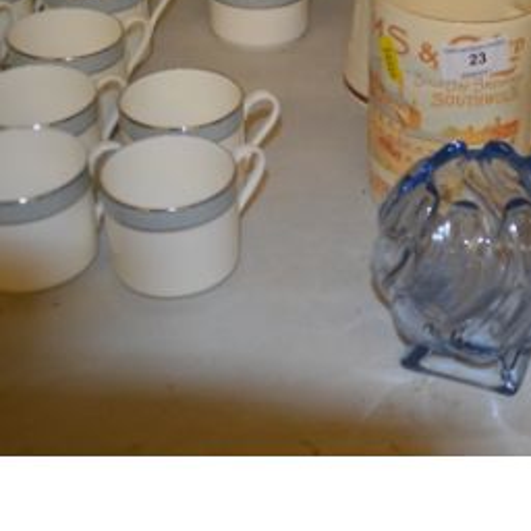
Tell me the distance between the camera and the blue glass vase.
33.0 inches
